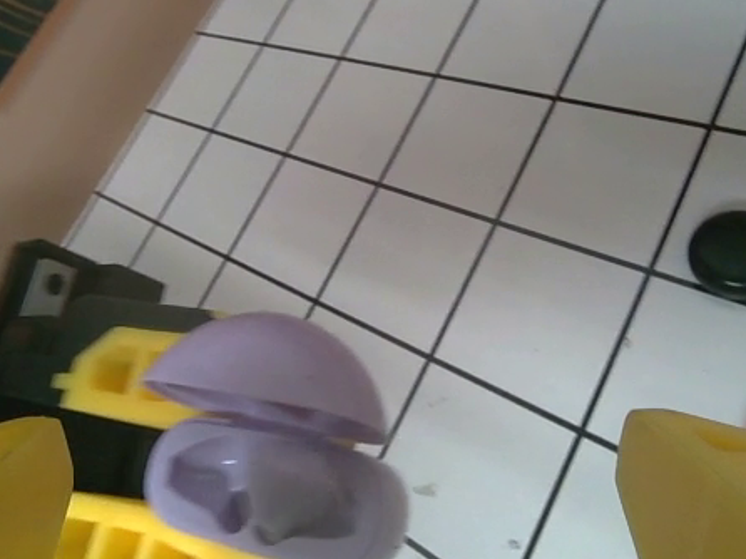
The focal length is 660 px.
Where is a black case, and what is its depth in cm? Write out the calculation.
Location: (741, 253)
Endpoints: (740, 210), (740, 298)
Size in the image = 298 - 210 = 88 px
Physical size: about 4.8 cm
Depth = focal length * physical size / size in the image = 660 * 4.8 / 88 = 36.0 cm
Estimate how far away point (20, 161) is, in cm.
67.0
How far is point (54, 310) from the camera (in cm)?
17.8
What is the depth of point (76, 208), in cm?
67.9
